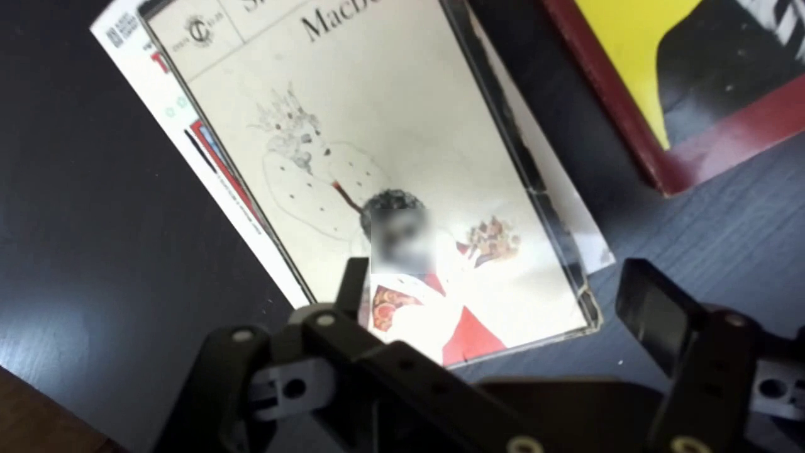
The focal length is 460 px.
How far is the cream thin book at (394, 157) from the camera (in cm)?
19.3
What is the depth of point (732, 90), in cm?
15.2
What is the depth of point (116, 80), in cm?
20.8
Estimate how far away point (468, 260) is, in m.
0.190
